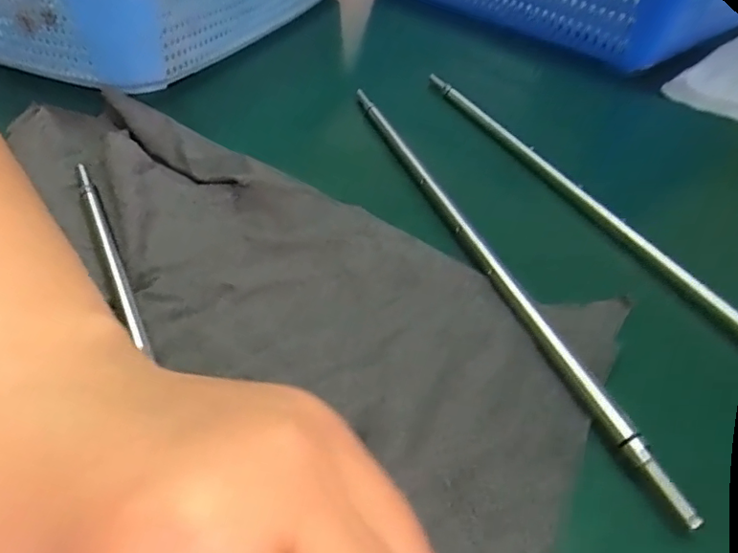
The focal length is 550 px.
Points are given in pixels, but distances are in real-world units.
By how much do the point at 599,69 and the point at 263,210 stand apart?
0.28m

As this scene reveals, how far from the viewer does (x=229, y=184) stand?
252 mm

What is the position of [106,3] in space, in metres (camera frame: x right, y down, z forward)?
(-0.136, -0.142, 0.286)

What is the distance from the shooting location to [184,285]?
0.21 meters

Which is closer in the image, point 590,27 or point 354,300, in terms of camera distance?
point 354,300

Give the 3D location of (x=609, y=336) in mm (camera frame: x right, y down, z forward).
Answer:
(96, 24, 220)

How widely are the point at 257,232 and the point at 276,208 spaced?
0.01m

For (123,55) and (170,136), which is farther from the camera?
(123,55)

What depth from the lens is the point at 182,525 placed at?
0.09 m

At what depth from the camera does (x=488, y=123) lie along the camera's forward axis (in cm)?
32.0

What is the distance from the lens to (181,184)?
0.867 feet

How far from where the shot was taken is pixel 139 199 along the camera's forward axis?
23.4cm

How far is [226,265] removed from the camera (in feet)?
0.73

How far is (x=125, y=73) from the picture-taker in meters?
0.32

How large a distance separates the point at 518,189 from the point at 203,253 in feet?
0.62

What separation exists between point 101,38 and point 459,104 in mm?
209

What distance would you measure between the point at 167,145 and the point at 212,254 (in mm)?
78

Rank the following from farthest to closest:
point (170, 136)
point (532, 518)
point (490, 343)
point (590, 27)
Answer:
point (590, 27), point (170, 136), point (490, 343), point (532, 518)

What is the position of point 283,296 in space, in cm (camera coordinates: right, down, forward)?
(-3.3, 0.8, 21.2)

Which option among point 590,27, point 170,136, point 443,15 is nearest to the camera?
point 170,136

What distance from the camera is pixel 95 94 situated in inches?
13.27

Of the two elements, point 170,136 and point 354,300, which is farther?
point 170,136
